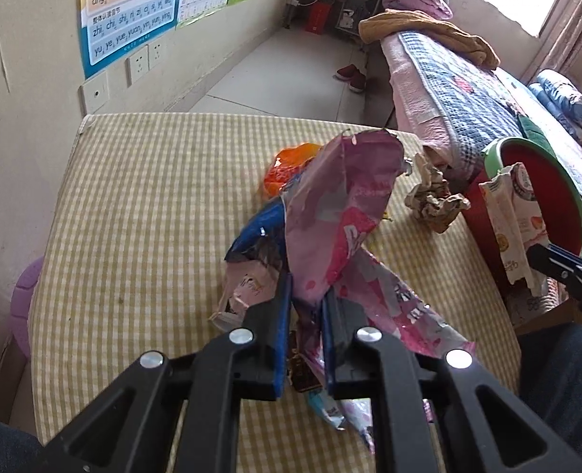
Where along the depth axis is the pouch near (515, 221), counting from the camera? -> 176 mm.
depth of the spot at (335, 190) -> 124 mm.
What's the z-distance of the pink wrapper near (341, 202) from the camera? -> 121 mm.
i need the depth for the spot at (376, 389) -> 63 mm.
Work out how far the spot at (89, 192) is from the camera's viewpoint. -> 273 mm.
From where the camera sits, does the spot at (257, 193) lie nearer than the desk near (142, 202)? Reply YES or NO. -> NO.
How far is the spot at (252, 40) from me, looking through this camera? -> 1399 mm.
